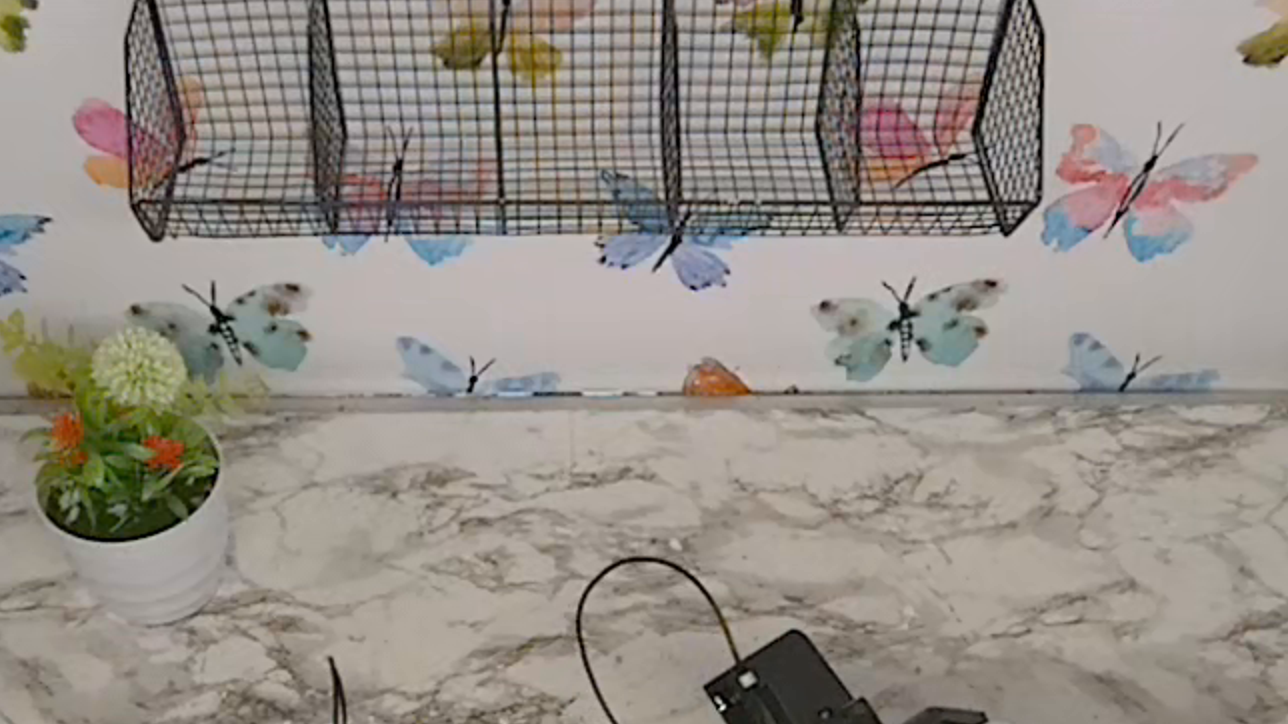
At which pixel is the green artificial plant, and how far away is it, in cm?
(127, 445), 98.8 cm
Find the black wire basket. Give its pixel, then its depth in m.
(607, 65), 0.990 m
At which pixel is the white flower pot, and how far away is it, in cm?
(151, 575), 104.6 cm
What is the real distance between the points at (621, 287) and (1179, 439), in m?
0.47
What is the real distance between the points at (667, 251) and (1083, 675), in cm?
44.2
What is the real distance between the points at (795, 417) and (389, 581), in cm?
36.5
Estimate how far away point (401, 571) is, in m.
1.14
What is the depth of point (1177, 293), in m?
1.17
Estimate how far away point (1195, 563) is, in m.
1.14
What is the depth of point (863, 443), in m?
1.22
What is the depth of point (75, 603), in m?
1.11
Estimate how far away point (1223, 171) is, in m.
1.11
